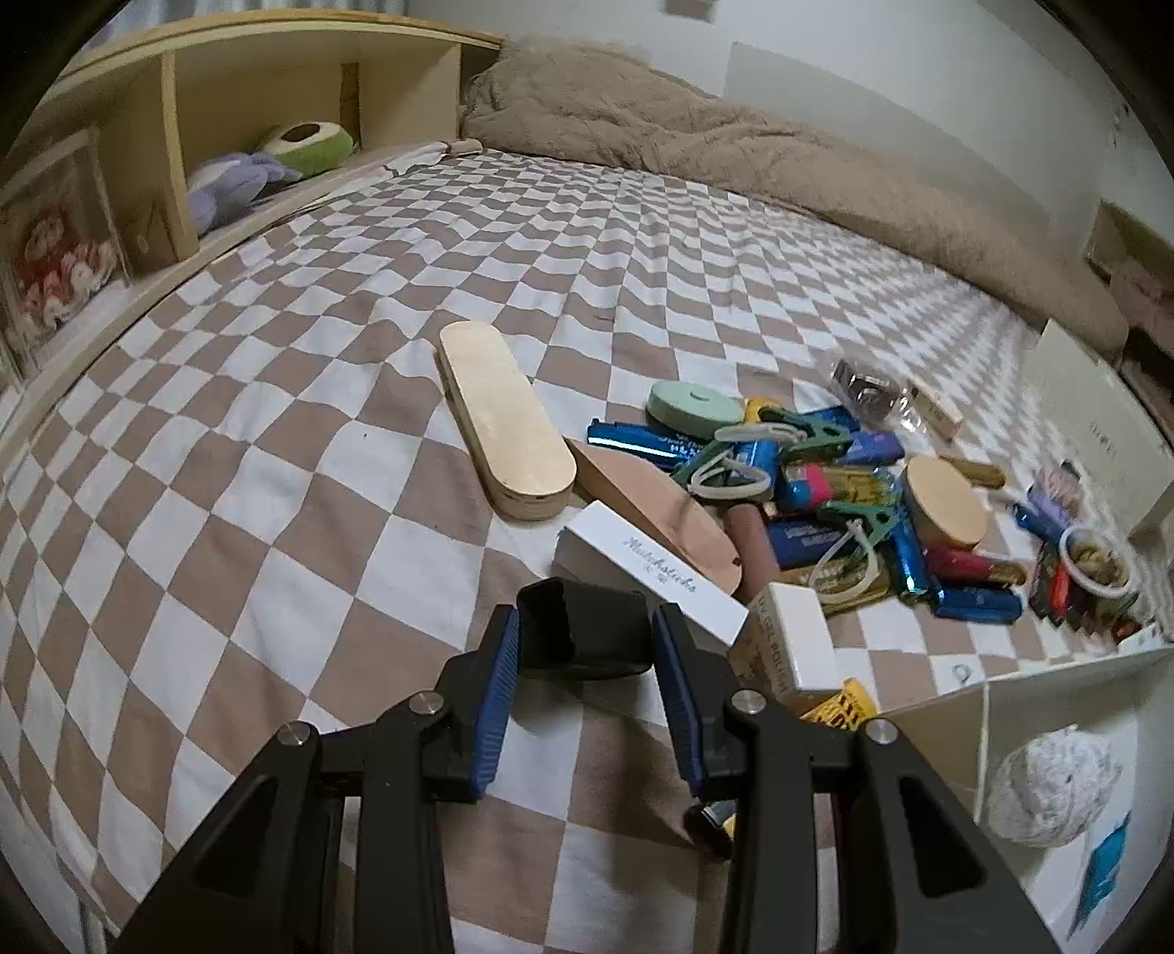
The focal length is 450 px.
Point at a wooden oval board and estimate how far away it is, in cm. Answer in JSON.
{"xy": [507, 434], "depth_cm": 18.1}
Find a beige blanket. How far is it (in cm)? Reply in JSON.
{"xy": [734, 169], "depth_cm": 68.9}
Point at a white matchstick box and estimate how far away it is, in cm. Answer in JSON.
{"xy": [646, 580], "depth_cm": 13.8}
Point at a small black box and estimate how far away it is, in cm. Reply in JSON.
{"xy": [580, 632], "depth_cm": 10.6}
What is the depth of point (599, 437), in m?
0.196
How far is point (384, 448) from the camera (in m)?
0.177
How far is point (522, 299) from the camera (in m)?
0.292
